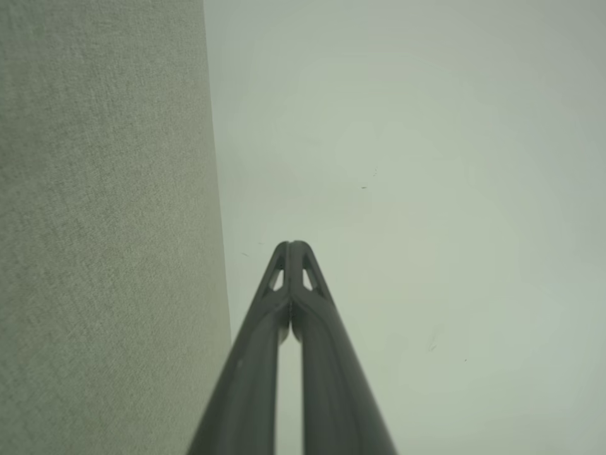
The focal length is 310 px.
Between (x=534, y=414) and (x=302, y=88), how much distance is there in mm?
1002

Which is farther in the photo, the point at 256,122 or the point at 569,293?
the point at 569,293

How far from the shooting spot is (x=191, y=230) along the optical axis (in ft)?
0.807

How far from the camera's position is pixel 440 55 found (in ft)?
1.578

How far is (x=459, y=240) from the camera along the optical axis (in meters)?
0.646

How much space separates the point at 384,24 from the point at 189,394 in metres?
0.547

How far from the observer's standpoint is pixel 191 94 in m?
0.222

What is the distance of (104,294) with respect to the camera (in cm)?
14.9

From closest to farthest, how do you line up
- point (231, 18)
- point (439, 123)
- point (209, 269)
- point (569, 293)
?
1. point (209, 269)
2. point (231, 18)
3. point (439, 123)
4. point (569, 293)

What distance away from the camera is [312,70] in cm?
49.7

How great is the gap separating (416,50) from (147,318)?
0.519 m

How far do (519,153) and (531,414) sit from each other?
72.2 cm

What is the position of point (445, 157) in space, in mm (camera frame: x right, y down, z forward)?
(254, -125, 564)

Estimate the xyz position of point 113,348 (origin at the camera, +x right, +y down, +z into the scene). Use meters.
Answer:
(-0.103, 0.066, 0.163)

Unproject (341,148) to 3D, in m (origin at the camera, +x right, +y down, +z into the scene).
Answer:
(0.068, -0.143, 0.562)

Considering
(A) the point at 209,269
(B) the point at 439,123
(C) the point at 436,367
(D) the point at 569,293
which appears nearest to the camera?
(A) the point at 209,269

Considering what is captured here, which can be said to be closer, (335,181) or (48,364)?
(48,364)

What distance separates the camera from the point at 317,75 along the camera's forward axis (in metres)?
0.501

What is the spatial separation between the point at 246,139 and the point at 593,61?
554mm

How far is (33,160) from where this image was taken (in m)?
0.103

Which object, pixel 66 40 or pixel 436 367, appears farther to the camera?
pixel 436 367

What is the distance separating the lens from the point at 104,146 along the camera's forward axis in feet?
0.445

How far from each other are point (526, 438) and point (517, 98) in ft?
2.990
